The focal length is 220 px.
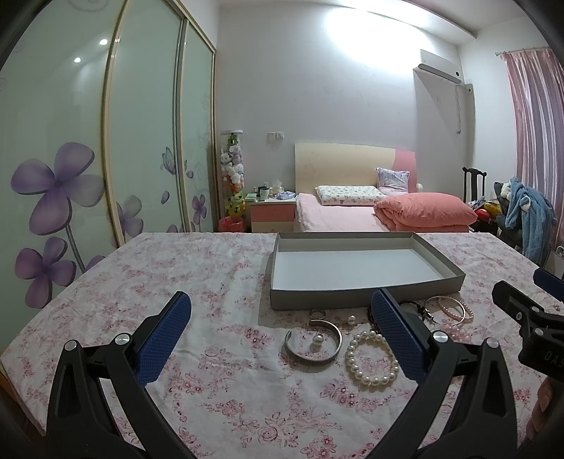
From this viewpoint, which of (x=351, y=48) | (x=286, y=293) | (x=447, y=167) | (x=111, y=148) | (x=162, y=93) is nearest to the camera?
(x=286, y=293)

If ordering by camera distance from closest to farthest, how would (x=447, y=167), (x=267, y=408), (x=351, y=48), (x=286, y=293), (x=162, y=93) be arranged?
(x=267, y=408)
(x=286, y=293)
(x=162, y=93)
(x=351, y=48)
(x=447, y=167)

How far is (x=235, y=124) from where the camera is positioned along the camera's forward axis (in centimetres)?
212.2

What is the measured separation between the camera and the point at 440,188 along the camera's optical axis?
227.4 centimetres

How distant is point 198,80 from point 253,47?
33.87 inches

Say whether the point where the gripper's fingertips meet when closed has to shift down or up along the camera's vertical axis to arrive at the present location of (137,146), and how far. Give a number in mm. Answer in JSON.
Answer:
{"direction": "up", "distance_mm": 489}

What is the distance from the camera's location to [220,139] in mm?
2117

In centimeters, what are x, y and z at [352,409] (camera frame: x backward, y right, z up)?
(-13.7, 6.3, -15.9)

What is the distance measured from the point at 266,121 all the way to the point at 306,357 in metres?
2.31

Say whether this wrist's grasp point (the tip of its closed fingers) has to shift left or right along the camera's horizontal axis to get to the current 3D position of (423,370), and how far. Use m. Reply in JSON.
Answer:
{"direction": "right", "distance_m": 0.050}

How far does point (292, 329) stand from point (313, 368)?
0.06 meters

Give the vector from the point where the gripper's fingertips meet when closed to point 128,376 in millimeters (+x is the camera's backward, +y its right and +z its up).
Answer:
(87, -48, -11)

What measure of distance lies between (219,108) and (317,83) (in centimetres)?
111.3

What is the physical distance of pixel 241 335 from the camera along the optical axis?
23.4 centimetres

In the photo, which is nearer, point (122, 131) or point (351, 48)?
point (122, 131)

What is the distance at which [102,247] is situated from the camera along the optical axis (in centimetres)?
67.9

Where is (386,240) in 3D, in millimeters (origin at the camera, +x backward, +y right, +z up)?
(-448, 235, -24)

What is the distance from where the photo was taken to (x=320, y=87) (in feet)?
6.50

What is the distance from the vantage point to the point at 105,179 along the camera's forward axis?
679 mm

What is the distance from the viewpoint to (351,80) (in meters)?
1.93

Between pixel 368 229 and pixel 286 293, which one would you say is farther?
pixel 368 229

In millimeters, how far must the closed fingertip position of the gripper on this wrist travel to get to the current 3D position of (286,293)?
143

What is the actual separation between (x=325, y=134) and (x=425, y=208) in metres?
1.40

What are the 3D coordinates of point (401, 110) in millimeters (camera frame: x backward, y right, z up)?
(-2012, 1421, 1411)

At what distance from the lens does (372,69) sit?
1868 mm

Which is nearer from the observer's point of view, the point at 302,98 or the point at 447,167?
the point at 302,98

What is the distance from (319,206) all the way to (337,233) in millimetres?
1470
